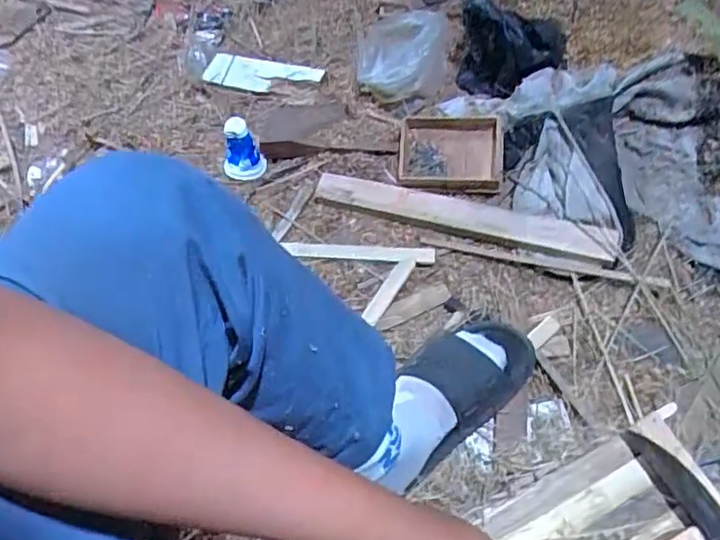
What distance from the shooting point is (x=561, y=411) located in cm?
75.3

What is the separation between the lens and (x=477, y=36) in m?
1.012

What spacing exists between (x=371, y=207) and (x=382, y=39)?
1.219ft

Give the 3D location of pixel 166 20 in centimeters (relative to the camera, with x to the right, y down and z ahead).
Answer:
(-36.2, -46.6, 110.6)

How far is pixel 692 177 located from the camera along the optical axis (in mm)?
903

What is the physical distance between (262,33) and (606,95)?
66.8cm

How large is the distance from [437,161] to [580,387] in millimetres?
414

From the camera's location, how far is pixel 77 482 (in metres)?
0.263

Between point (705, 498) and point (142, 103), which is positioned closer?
point (705, 498)

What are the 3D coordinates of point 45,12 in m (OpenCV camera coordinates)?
(-0.601, -0.493, 1.135)

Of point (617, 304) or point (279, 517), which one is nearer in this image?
point (279, 517)

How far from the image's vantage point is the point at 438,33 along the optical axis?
102.6cm

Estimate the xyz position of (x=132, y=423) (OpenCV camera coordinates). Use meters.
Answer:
(-0.102, 0.069, 0.266)

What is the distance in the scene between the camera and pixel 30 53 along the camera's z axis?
1.103 m

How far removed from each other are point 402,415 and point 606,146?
51.5 cm

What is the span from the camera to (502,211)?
2.983ft

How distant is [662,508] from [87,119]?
1.013 m

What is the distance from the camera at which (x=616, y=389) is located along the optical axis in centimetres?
77.8

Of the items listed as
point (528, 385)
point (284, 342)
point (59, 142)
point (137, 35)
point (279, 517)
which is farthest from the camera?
point (137, 35)

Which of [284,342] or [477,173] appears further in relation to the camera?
[477,173]

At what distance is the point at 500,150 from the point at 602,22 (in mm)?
362

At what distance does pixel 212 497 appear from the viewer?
286 millimetres

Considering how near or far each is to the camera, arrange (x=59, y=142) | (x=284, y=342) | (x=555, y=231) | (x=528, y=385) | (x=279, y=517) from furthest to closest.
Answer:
(x=59, y=142) → (x=555, y=231) → (x=528, y=385) → (x=284, y=342) → (x=279, y=517)
